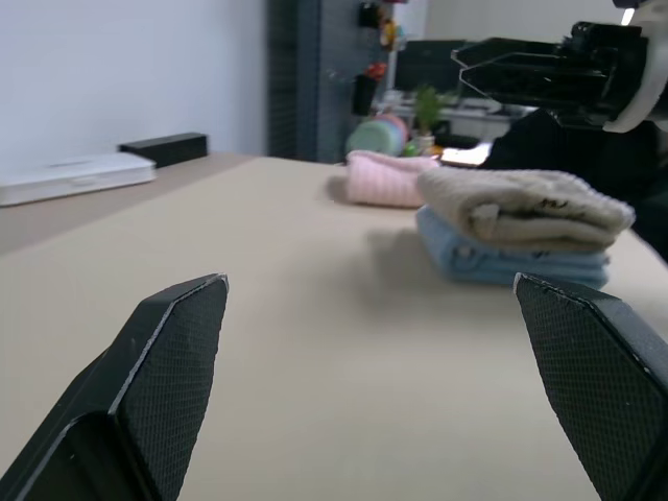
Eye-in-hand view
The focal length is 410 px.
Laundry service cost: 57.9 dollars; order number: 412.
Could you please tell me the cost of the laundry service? The laundry service costs 57.9 dollars.
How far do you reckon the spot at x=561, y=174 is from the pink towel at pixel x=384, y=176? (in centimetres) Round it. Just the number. 22
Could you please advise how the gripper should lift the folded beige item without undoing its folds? Grip the whole fold gently, keep level
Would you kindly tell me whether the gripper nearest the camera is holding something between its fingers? No, it's empty
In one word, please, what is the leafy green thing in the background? Plant
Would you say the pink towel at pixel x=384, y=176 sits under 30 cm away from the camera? No
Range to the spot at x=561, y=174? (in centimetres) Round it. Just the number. 38
